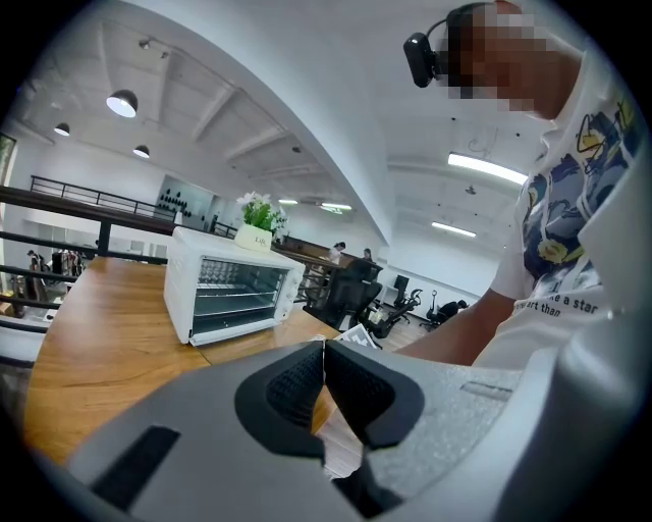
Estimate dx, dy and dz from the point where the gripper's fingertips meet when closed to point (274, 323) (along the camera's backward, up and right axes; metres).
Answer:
(-0.462, -0.191, -0.208)

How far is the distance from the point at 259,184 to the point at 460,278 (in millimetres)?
8305

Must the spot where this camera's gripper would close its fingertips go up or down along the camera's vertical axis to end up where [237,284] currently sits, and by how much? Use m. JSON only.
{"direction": "down", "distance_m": 0.048}

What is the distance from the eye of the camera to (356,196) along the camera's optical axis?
2.403 m

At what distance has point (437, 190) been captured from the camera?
3.189 m

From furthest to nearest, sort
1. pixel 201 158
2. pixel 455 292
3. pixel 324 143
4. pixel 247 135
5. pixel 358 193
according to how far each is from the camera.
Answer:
pixel 455 292 → pixel 201 158 → pixel 247 135 → pixel 358 193 → pixel 324 143

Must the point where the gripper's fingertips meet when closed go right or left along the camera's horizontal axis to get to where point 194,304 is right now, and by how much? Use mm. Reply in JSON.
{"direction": "left", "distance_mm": 316}

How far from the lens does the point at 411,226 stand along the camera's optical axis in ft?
17.048

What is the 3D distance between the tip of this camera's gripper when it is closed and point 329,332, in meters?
0.684

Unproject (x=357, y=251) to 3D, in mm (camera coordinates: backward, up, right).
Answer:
(-5477, 398, 1168)

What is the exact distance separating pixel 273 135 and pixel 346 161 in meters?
2.289

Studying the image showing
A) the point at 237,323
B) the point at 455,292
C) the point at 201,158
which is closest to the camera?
the point at 237,323

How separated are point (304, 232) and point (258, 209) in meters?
5.757

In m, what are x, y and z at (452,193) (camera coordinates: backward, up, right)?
(-2.989, 1.726, 3.191)

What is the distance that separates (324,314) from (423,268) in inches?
194.15

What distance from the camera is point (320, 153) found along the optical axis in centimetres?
156.9

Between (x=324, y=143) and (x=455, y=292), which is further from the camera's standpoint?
(x=455, y=292)

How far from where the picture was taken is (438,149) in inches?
82.14

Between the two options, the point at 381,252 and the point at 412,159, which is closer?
the point at 412,159

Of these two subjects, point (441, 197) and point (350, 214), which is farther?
point (350, 214)

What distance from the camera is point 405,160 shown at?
2.799 m

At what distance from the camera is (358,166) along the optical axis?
2135mm

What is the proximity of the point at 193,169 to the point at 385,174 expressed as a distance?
576.4 cm

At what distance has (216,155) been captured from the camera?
393.9 centimetres

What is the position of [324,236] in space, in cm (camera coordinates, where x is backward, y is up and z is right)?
(-589.4, 102.1, -1.2)

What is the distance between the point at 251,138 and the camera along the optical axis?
301.5 centimetres

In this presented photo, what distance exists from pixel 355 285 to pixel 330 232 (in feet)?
15.292
